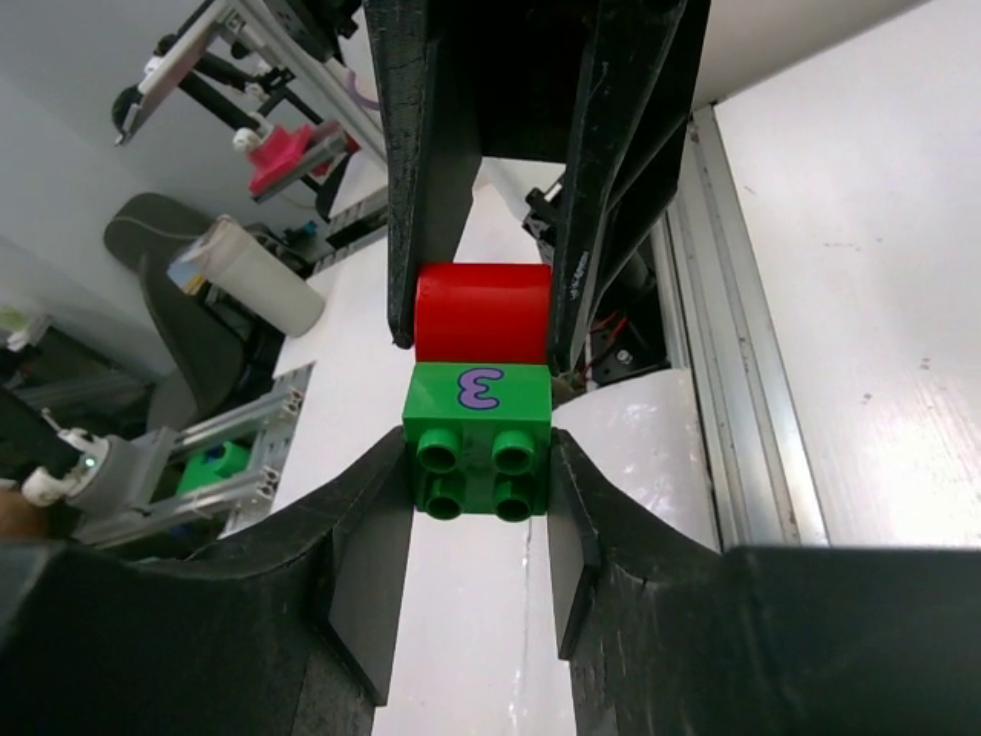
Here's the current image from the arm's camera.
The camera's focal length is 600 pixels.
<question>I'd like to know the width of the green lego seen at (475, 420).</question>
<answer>Best guess: 31 millimeters.</answer>
